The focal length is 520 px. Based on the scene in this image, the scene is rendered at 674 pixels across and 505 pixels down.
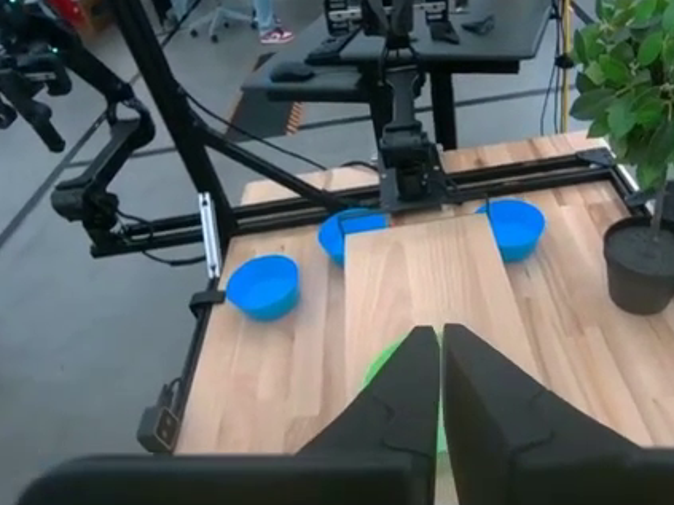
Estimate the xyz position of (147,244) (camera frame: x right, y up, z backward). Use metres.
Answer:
(-0.366, 0.015, -1.049)

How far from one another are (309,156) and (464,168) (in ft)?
5.948

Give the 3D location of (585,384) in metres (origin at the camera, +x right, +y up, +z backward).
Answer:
(0.316, -0.168, -0.623)

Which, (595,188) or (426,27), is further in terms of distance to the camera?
(426,27)

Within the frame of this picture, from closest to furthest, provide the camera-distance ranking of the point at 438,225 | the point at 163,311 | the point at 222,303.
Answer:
the point at 438,225 → the point at 222,303 → the point at 163,311

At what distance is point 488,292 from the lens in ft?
1.926

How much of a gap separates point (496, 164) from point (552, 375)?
0.487m

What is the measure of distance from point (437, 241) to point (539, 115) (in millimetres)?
2229

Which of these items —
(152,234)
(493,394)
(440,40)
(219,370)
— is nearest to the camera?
(493,394)

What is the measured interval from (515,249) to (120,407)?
5.116ft

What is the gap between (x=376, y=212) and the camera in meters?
0.920

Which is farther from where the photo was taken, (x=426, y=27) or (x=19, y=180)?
(x=19, y=180)

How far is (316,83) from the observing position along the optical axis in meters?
1.318

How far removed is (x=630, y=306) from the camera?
672 millimetres

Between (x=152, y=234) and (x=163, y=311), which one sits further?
(x=163, y=311)

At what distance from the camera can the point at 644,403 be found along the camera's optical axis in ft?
1.927

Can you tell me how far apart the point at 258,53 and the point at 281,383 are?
3761 mm

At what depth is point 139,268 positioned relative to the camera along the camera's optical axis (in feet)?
7.860

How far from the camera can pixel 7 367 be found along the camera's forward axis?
210.9 centimetres

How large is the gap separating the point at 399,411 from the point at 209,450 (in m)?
0.683

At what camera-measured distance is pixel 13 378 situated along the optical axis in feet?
6.745

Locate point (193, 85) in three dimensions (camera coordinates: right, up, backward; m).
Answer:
(-1.012, 1.196, -3.814)

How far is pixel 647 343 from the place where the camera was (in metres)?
0.645
